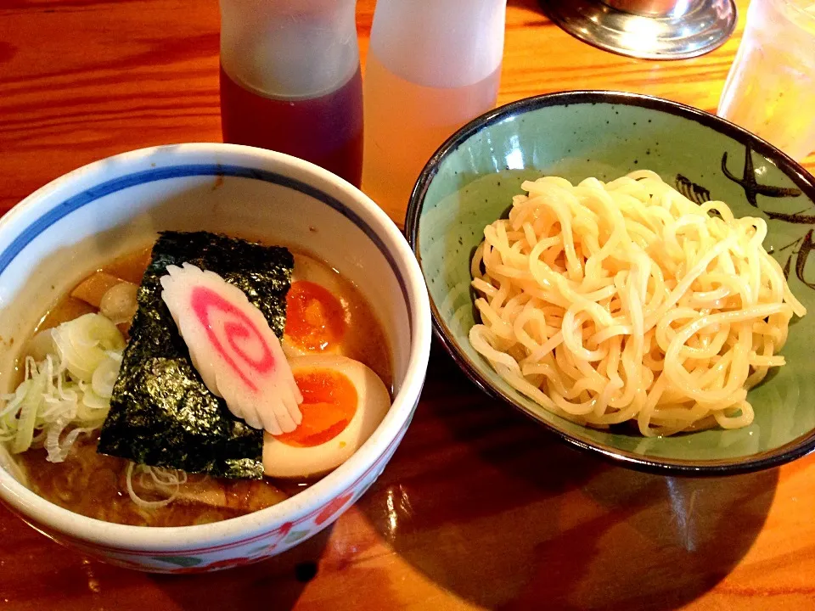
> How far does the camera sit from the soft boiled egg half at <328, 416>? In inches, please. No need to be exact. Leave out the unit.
13
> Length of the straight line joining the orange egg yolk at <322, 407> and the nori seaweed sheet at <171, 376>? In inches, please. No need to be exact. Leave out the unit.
2
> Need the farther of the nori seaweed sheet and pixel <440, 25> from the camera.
pixel <440, 25>
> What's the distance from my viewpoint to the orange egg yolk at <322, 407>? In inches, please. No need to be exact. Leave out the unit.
13
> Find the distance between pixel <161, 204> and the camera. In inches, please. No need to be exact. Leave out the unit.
14
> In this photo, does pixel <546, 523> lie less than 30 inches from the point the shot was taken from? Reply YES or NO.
YES
